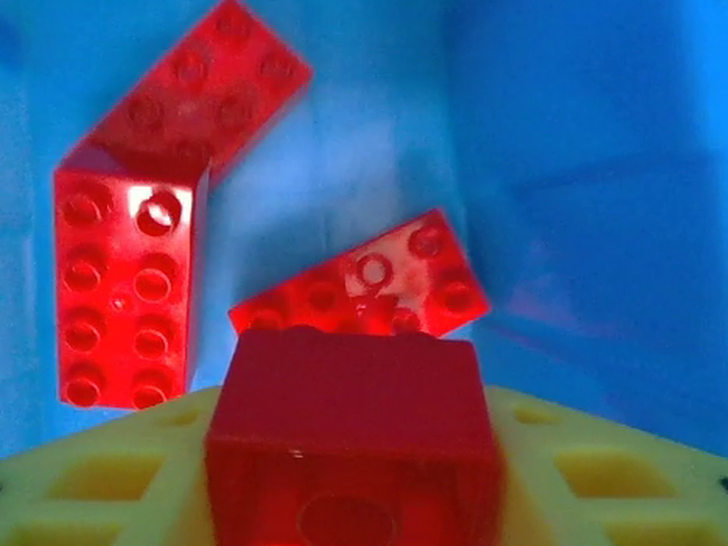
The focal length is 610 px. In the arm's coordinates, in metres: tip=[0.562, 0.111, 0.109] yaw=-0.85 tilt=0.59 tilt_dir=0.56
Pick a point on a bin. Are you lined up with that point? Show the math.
Bin: pixel (562, 19)
Spot straight below the gripper: (353, 416)
Error right in the picture ≈ 0.043 m
Error up in the picture ≈ 0.070 m
Picture right, in the arm's axes = (cos(yaw), sin(yaw)) = (cos(-0.85), sin(-0.85)) = (0.660, -0.751)
Picture up, in the arm's axes = (-sin(yaw), cos(yaw)) = (0.751, 0.660)
Move = error right × picture right + error up × picture up = 0.043 × (0.660, -0.751) + 0.070 × (0.751, 0.660) = (0.081, 0.014) m
Target = tip + move = (0.562, 0.111) + (0.081, 0.014) = (0.643, 0.125) m
Length of the move = √(0.081² + 0.014²) = 0.082 m
Lined up (within 0.02 m)? 0.082 ≥ 0.02, so no
